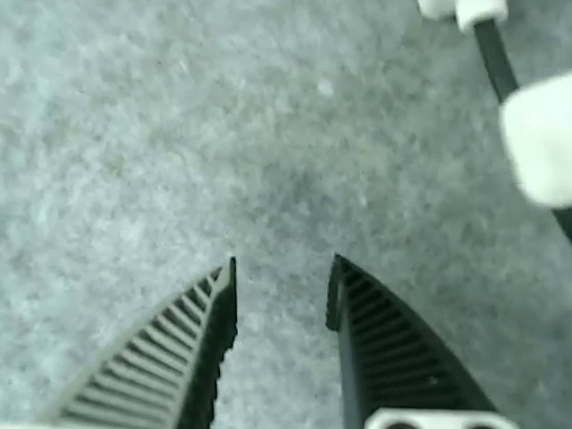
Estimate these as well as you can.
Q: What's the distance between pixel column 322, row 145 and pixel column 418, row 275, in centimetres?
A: 3.9 centimetres
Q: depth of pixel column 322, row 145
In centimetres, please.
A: 12.3 centimetres
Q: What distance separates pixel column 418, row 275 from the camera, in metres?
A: 0.123 metres
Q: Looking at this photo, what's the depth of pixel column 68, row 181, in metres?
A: 0.131 metres
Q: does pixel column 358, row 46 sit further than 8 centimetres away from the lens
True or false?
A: true
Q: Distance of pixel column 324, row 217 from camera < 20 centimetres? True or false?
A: true
